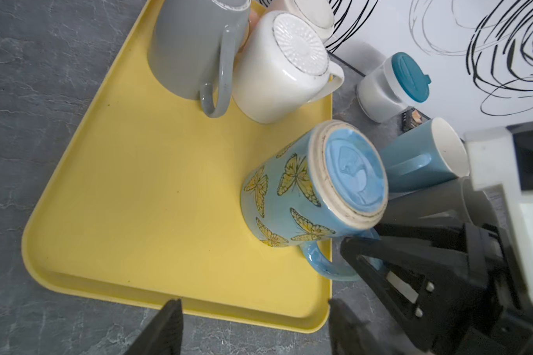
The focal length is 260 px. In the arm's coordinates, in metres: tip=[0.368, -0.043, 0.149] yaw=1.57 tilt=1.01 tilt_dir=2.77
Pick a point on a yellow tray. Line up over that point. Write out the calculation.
Yellow tray: pixel (137, 234)
Where the gripper would land: (161, 303)
Gap right in the image ≈ -0.026 m
Gap up in the image ≈ 0.047 m
Image right, in the arm's axes = (cos(yaw), sin(yaw)) = (cos(1.57), sin(1.57)) = (0.001, 1.000)
Image up, in the arm's axes = (-sin(yaw), cos(yaw)) = (-1.000, 0.001)
Move = gap right × image right + gap up × image up = -0.026 × (0.001, 1.000) + 0.047 × (-1.000, 0.001) = (-0.047, -0.026) m
Target = tip + move = (0.368, -0.043) + (-0.047, -0.026) = (0.321, -0.069) m
Length of the move = √((-0.047)² + (-0.026)²) = 0.054 m
Already lined up (within 0.02 m)? 0.054 ≥ 0.02, so no
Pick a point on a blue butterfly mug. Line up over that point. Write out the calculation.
Blue butterfly mug: pixel (314, 195)
Where the gripper would land: (161, 303)
Gap right in the image ≈ 0.070 m
Gap up in the image ≈ 0.063 m
Image right, in the arm's axes = (cos(yaw), sin(yaw)) = (cos(1.57), sin(1.57)) = (0.001, 1.000)
Image up, in the arm's axes = (-sin(yaw), cos(yaw)) = (-1.000, 0.001)
Move = gap right × image right + gap up × image up = 0.070 × (0.001, 1.000) + 0.063 × (-1.000, 0.001) = (-0.063, 0.070) m
Target = tip + move = (0.368, -0.043) + (-0.063, 0.070) = (0.305, 0.027) m
Length of the move = √((-0.063)² + 0.070²) = 0.094 m
Already lined up (within 0.02 m)? 0.094 ≥ 0.02, so no
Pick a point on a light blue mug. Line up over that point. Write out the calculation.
Light blue mug: pixel (424, 159)
Where the gripper would land: (161, 303)
Gap right in the image ≈ 0.265 m
Gap up in the image ≈ 0.140 m
Image right, in the arm's axes = (cos(yaw), sin(yaw)) = (cos(1.57), sin(1.57)) = (0.001, 1.000)
Image up, in the arm's axes = (-sin(yaw), cos(yaw)) = (-1.000, 0.001)
Move = gap right × image right + gap up × image up = 0.265 × (0.001, 1.000) + 0.140 × (-1.000, 0.001) = (-0.140, 0.265) m
Target = tip + move = (0.368, -0.043) + (-0.140, 0.265) = (0.228, 0.222) m
Length of the move = √((-0.140)² + 0.265²) = 0.300 m
Already lined up (within 0.02 m)? 0.300 ≥ 0.02, so no
